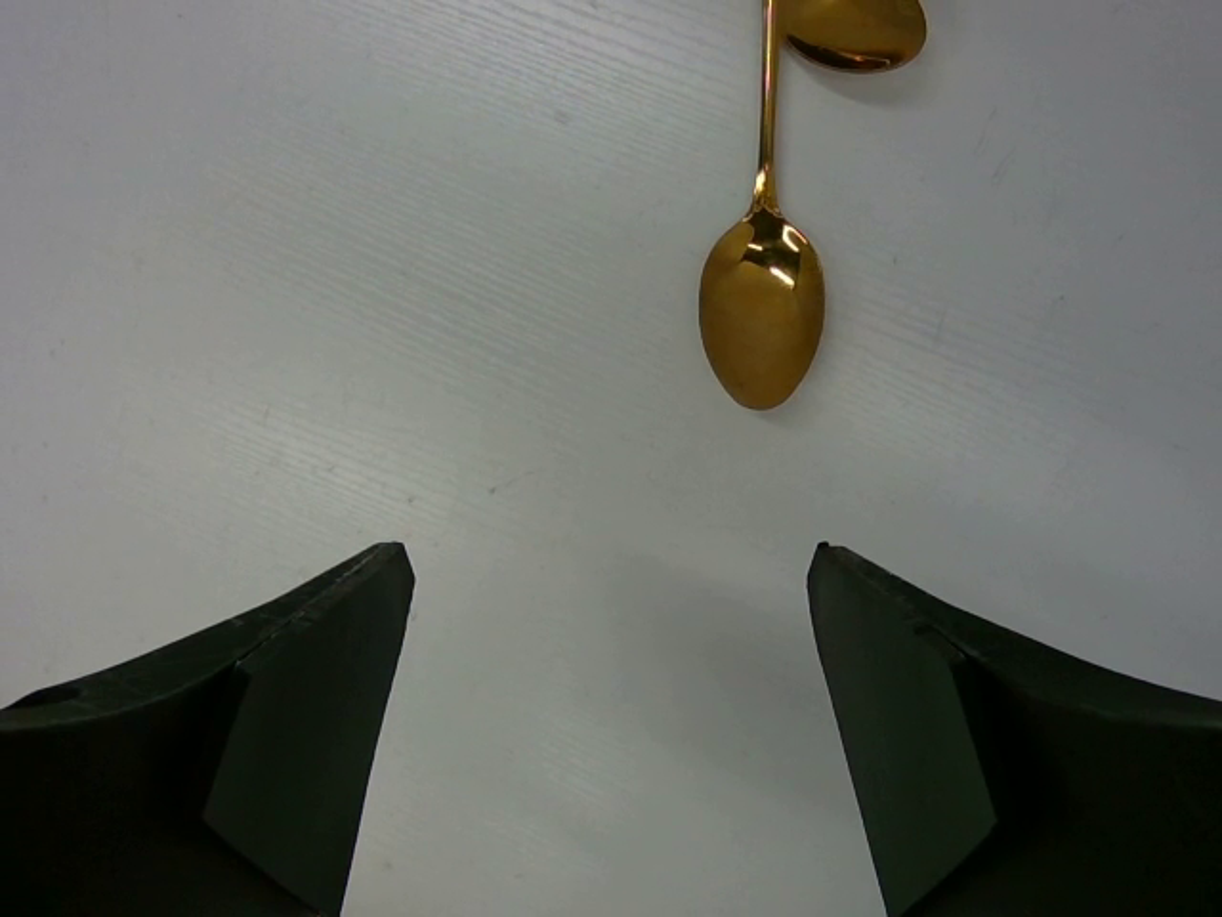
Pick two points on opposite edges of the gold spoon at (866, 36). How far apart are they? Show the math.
Real size ≈ 4.1 cm
Edges: (789, 36), (927, 36)
Size in the image = 927 - 789 = 138 px
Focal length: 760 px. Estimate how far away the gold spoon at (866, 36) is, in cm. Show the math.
Depth = focal length * real size / size in the image = 760 * 4.1 / 138 = 22.6 cm
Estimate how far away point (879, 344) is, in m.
0.26
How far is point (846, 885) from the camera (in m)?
0.31
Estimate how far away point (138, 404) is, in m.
0.32
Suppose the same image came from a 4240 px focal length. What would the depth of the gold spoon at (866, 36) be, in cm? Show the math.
Depth = focal length * real size / size in the image = 4240 * 4.1 / 138 = 126.0 cm
